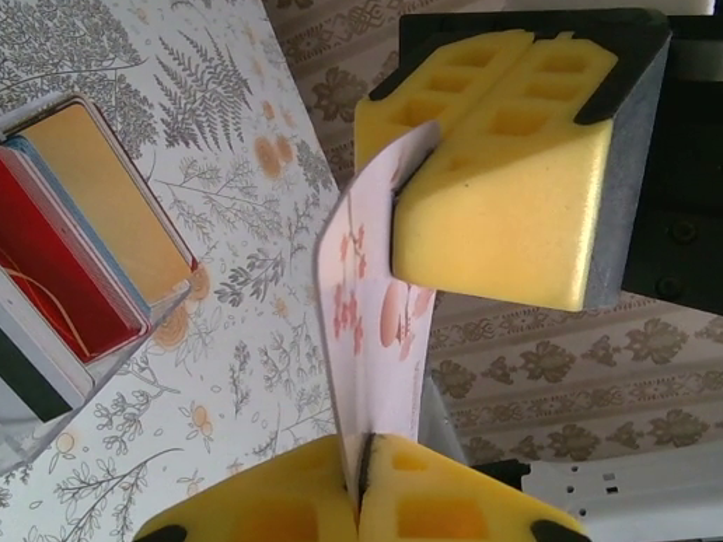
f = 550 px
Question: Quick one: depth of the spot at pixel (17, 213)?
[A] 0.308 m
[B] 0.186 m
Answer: [B] 0.186 m

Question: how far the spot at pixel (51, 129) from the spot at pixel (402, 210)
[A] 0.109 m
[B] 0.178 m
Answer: [B] 0.178 m

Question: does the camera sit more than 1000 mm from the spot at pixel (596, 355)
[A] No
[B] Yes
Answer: [A] No

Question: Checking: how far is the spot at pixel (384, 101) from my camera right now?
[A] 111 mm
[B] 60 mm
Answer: [A] 111 mm

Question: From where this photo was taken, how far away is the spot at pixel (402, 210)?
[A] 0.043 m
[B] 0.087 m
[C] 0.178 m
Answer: [B] 0.087 m

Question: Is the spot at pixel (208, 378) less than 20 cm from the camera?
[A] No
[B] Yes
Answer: [A] No

